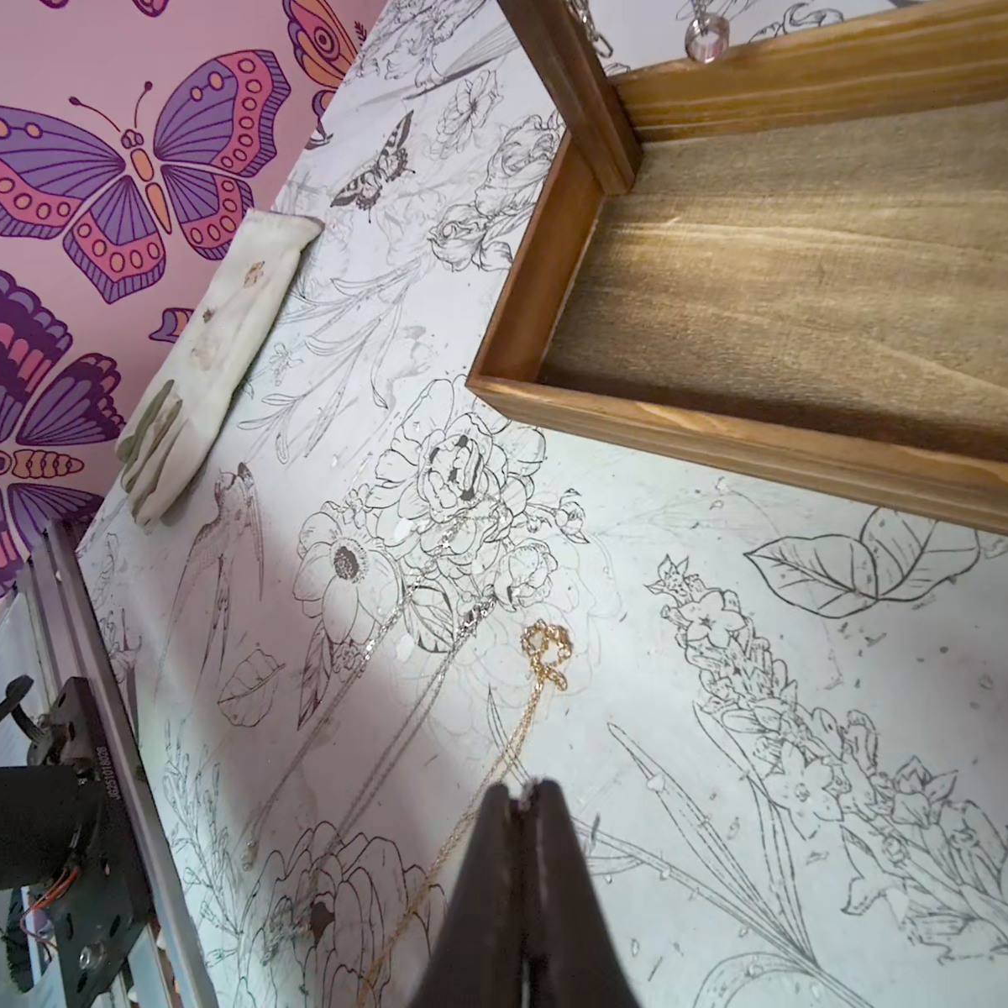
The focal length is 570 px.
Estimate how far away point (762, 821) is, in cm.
17.5
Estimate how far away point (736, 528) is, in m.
0.21
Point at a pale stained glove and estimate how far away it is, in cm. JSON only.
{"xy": [173, 428], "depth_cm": 45.8}
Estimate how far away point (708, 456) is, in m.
0.20
